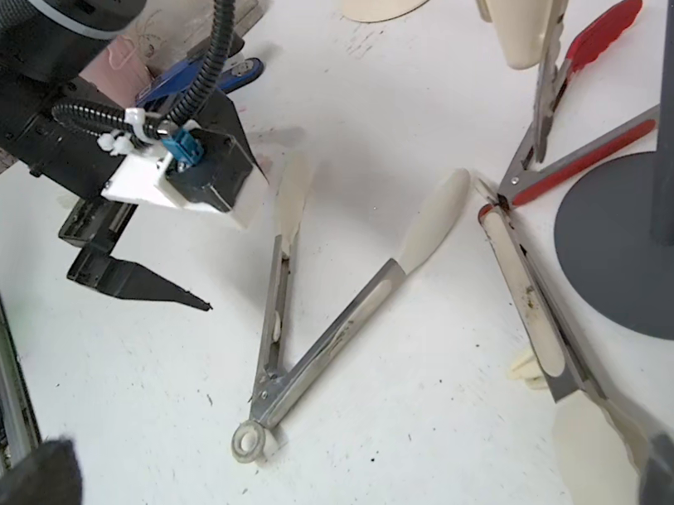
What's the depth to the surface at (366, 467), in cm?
36.7
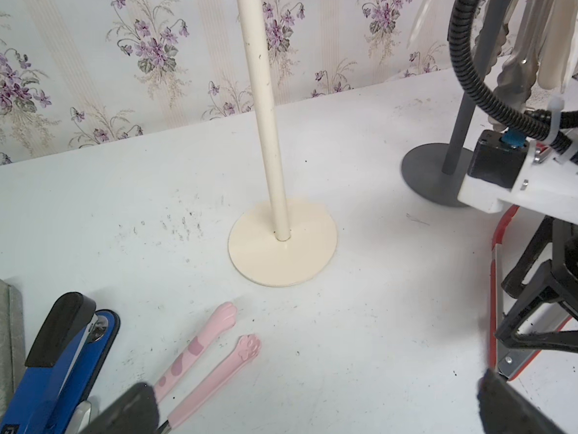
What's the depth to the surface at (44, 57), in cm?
53.3
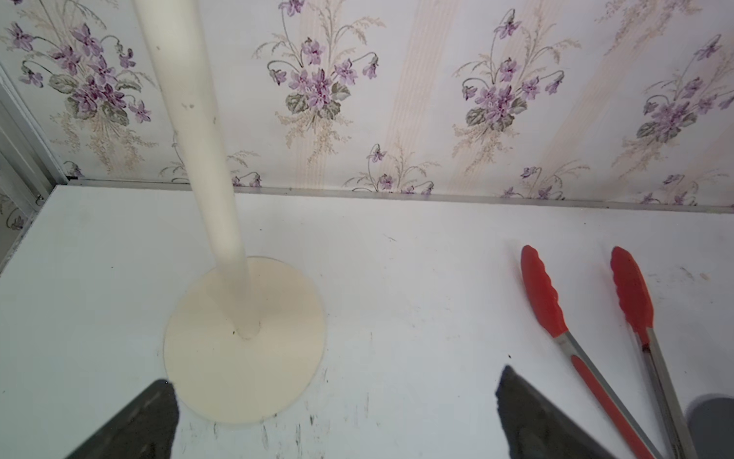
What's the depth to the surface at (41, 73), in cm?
27.6
